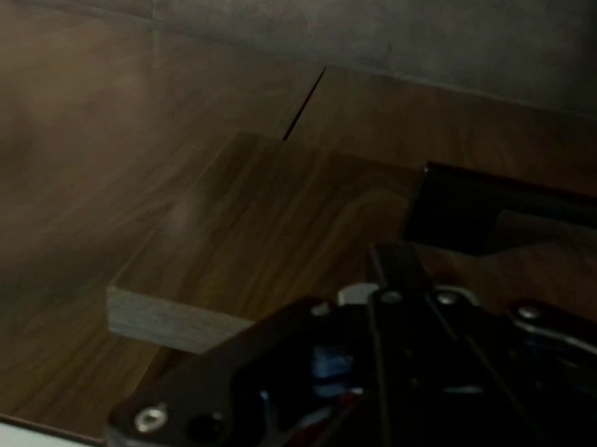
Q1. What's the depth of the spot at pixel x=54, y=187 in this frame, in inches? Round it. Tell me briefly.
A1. The depth is 15 inches.

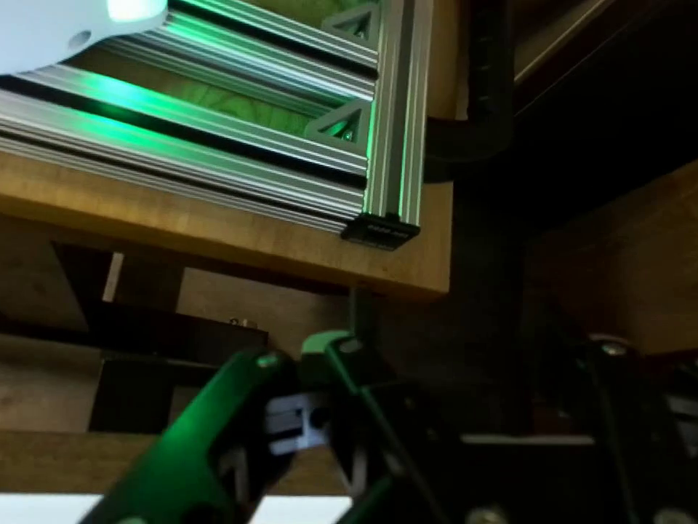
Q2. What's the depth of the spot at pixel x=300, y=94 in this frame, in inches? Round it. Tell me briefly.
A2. The depth is 14 inches.

